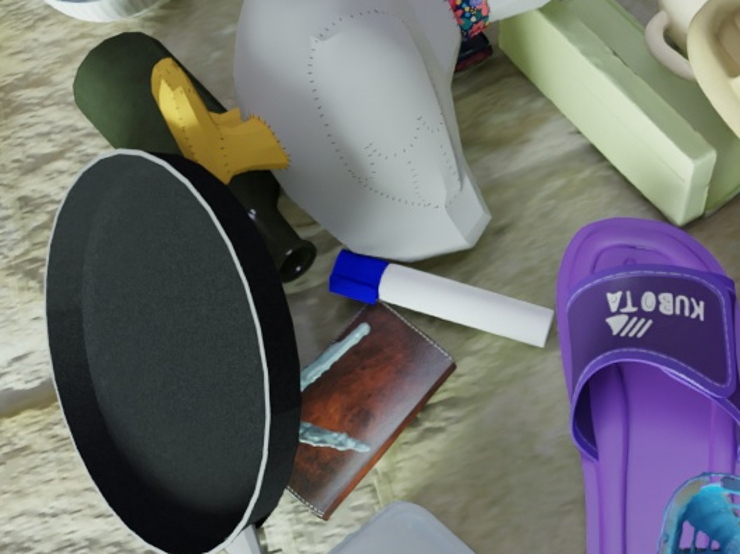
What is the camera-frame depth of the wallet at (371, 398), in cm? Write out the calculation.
Edge pixels: (421, 333), (289, 490)
Actual size across the view ~ 12.3 cm
Size in the image = sqrt((421 - 289)**2 + (490 - 333)**2) = 205 px
Focal length ~ 1280 px
Distance from the camera = focal length * actual size / size in the image = 1280 * 12.3 / 205 = 76.8 cm
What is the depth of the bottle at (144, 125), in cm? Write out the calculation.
Edge pixels: (93, 48), (312, 266)
Actual size across the view ~ 19.9 cm
Size in the image = sqrt((312 - 93)**2 + (266 - 48)**2) = 309 px
Distance from the camera = focal length * actual size / size in the image = 1280 * 19.9 / 309 = 82.4 cm
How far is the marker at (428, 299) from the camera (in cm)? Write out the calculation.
Edge pixels: (332, 271), (551, 327)
Actual size across the view ~ 13.6 cm
Size in the image = sqrt((551 - 332)**2 + (327 - 271)**2) = 226 px
Distance from the camera = focal length * actual size / size in the image = 1280 * 13.6 / 226 = 77.0 cm
